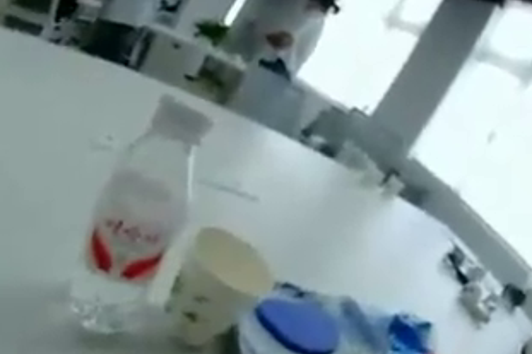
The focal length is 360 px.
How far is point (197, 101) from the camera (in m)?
1.02
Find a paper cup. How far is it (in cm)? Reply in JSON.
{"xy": [224, 276], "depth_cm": 25.5}
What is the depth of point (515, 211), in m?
1.77
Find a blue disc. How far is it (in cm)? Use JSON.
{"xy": [298, 324], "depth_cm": 36.5}
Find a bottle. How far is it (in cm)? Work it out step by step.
Pixel: (141, 211)
Endpoints: (99, 200), (176, 233)
Apparent size = √((176 − 99)² + (233 − 200)²) = 84 px
Actual size ≈ 5.0 cm
Distance from the camera = focal length × actual size ÷ apparent size = 360 × 5.0 ÷ 84 = 21.4 cm
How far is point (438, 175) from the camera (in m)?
2.38
